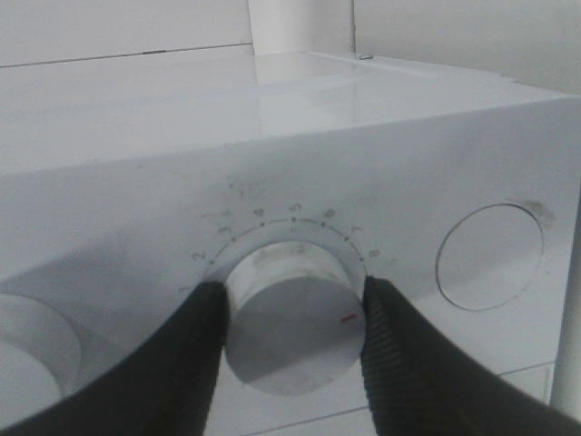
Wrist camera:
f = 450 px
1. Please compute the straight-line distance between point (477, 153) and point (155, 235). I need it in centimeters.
about 9 cm
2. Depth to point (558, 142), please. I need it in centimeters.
about 13 cm
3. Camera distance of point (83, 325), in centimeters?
about 12 cm
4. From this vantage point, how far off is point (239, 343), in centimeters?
about 11 cm
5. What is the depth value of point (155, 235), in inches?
about 4 in
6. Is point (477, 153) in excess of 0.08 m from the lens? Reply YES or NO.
YES
